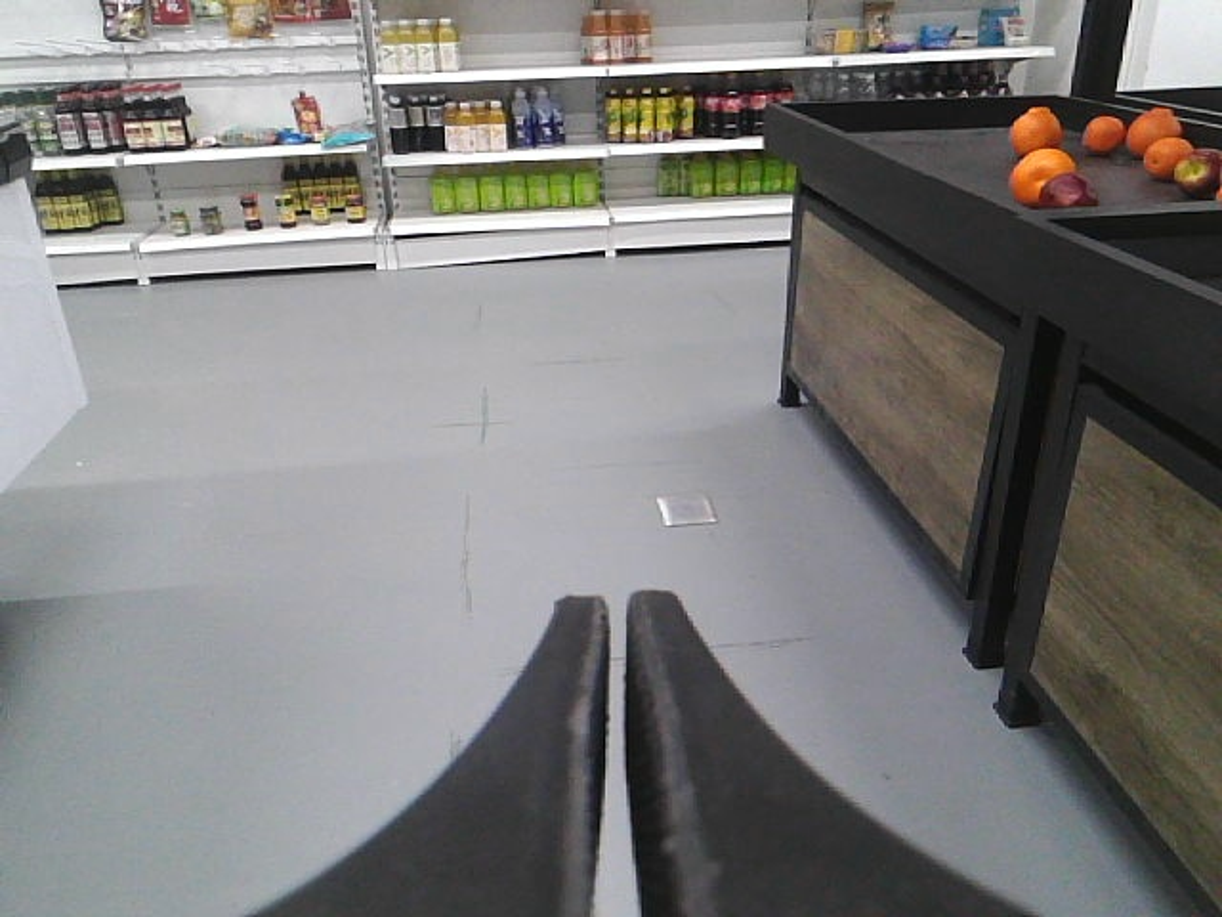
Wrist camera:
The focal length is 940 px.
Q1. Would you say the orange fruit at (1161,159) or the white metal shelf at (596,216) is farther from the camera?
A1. The farther one is the white metal shelf.

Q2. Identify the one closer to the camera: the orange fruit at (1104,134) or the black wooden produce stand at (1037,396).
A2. The nearer one is the black wooden produce stand.

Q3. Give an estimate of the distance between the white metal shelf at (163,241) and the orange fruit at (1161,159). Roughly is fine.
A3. Roughly 358cm in a straight line.

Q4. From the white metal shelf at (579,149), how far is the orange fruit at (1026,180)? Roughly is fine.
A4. 265cm or so.

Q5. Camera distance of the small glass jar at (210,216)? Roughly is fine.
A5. The depth is 382cm.

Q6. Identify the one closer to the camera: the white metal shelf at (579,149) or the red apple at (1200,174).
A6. The red apple is nearer the lens.

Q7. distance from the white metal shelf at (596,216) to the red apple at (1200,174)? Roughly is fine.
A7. Straight line: 288cm.

